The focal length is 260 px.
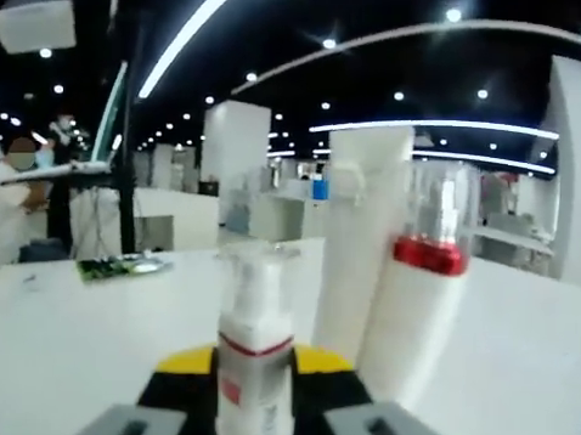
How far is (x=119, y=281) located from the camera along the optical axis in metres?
0.30

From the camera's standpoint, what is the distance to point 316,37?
254.4cm

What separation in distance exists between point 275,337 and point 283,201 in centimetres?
357.7

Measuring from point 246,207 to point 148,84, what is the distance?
8.704ft

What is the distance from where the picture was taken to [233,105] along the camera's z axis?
170.42 inches

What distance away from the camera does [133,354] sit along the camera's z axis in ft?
0.53

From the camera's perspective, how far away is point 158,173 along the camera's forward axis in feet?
15.66

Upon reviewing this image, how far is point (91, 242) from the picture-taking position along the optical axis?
1327mm

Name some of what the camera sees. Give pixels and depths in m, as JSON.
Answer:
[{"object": "tall white tube", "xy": [362, 238], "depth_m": 0.130}, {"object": "red-collared spray bottle", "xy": [419, 311], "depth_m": 0.098}, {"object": "small pump bottle", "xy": [255, 360], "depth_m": 0.091}]

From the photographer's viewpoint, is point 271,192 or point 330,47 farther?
point 271,192

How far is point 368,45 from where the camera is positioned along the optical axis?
8.545 ft

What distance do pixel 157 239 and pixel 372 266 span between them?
2.02 metres

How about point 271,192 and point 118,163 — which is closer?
point 118,163

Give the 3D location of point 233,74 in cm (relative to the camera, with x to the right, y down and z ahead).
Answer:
(-83.7, -235.3, 361.3)

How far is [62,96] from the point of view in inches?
109.13

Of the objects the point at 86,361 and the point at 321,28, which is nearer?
the point at 86,361

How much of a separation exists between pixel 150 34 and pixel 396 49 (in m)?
3.10

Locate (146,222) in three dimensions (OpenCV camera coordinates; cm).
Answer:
(-111.0, 3.0, 174.7)
